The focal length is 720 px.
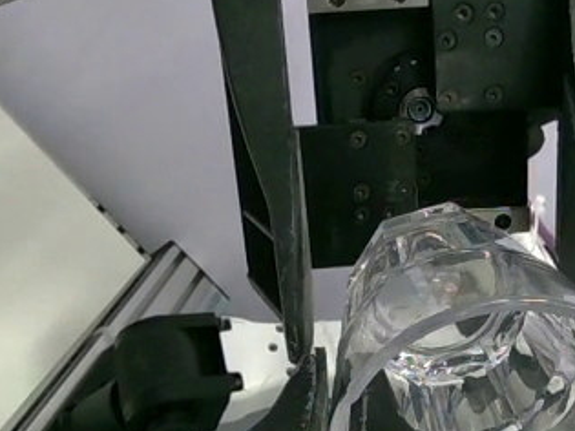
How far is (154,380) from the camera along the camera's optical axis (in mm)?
474

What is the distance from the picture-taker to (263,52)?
0.21 metres

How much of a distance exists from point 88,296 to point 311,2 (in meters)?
0.49

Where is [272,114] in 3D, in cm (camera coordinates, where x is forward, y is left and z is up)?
(20.7, 0.4, 2.8)

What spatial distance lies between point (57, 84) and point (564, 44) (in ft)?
2.07

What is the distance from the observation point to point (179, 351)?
1.603ft

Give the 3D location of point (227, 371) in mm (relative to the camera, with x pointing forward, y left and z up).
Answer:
(489, 41, -107)

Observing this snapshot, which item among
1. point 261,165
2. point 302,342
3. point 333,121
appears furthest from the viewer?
point 333,121

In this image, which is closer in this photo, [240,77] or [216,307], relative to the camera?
[240,77]

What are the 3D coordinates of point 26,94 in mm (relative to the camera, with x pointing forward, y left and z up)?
(759, 257, 118)

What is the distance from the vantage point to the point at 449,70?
0.758ft

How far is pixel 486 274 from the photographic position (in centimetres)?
12.4

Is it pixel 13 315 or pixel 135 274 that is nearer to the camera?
pixel 13 315

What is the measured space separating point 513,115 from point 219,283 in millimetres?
626

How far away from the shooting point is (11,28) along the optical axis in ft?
2.44

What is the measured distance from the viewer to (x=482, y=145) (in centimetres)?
24.4

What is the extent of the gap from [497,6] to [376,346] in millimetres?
147

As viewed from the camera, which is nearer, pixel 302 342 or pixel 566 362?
pixel 566 362

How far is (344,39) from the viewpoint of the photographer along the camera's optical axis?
245 mm

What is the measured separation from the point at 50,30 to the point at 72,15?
0.03 meters

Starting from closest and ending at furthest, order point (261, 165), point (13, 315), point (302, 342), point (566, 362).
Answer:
point (566, 362), point (302, 342), point (261, 165), point (13, 315)

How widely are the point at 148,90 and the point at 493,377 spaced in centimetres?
63.8

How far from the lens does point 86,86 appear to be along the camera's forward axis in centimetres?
75.4
